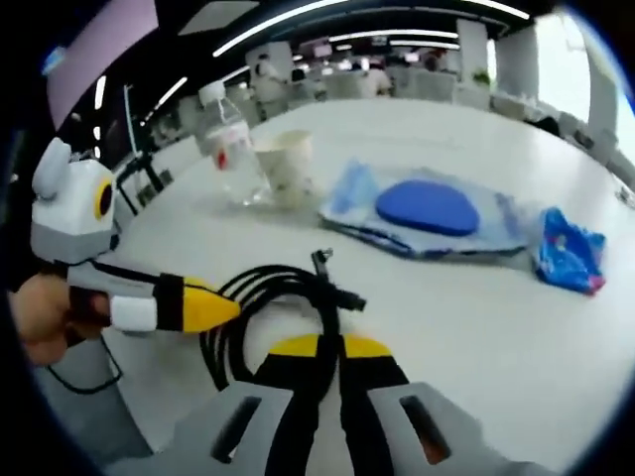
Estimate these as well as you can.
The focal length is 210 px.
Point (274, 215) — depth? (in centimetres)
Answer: Maybe 24.9 centimetres.
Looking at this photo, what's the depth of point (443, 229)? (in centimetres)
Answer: It's roughly 17.1 centimetres from the lens.
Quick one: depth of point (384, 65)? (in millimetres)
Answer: Approximately 2090 millimetres.
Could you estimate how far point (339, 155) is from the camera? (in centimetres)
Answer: Roughly 34.3 centimetres from the viewpoint.
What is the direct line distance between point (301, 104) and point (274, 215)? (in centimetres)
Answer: Best guess: 305.9 centimetres.
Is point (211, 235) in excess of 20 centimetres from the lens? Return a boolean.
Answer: True
